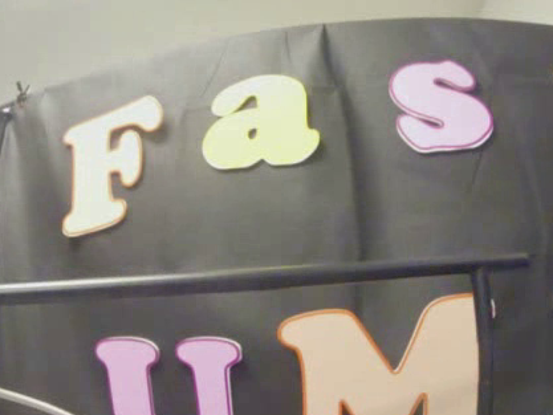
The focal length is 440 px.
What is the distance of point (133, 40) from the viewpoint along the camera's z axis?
1.220m

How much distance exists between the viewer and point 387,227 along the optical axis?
742 millimetres

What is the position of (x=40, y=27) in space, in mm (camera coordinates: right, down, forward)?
(-808, -802, 1258)

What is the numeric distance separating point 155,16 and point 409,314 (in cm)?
126.5

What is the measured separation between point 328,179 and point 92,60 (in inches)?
36.94

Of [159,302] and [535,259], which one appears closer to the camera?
[535,259]

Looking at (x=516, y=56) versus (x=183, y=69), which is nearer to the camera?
(x=516, y=56)

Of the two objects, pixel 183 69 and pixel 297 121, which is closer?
pixel 297 121

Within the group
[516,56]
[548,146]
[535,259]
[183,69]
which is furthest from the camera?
[183,69]

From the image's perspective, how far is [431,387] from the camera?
59.4 centimetres

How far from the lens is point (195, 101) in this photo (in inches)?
38.48

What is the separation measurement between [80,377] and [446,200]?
0.835m

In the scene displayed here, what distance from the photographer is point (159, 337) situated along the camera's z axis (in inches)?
29.18

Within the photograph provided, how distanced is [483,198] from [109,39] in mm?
1221

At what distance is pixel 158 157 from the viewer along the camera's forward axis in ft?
3.035

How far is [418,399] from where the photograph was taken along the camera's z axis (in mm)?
591

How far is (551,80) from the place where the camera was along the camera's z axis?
803 mm

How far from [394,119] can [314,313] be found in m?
0.471

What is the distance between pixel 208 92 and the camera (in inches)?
38.62

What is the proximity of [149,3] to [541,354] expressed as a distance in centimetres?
158.3

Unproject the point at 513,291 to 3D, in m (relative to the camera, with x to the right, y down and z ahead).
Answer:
(0.417, 0.141, 0.644)

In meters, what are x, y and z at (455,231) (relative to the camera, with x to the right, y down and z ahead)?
(0.321, 0.036, 0.713)

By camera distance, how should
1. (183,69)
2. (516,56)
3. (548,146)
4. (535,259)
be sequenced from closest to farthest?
(535,259) < (548,146) < (516,56) < (183,69)
